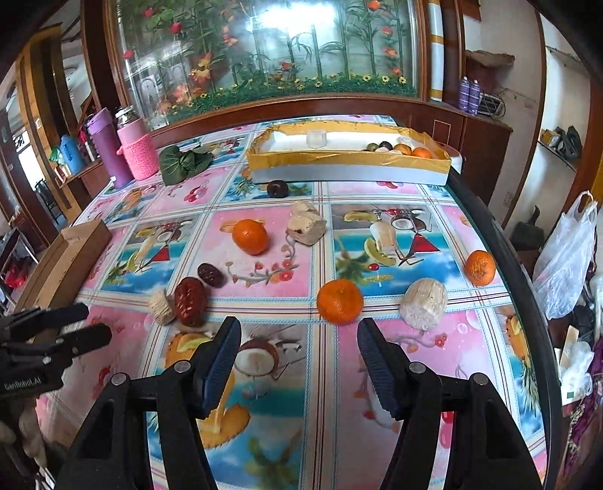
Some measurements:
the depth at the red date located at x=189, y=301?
around 17.0cm
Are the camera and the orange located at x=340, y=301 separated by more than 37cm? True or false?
false
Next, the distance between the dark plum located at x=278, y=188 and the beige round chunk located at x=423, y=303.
around 21.4cm
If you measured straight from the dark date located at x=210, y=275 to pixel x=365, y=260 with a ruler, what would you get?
around 14.0cm
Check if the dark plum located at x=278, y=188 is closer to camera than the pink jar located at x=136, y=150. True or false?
true
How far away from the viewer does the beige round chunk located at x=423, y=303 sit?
around 13.5cm
